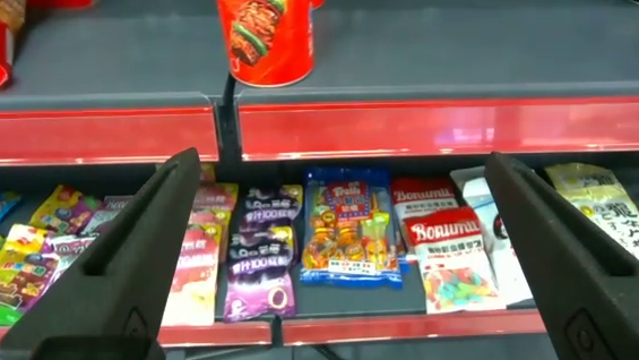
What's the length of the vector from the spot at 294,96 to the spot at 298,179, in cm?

45.8 cm.

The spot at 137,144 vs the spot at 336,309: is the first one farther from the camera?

No.

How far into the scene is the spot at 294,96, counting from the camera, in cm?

24.8 cm.

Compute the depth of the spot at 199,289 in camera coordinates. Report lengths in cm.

55.8 cm.

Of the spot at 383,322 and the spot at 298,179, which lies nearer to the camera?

The spot at 383,322.

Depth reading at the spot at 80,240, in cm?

61.4 cm.

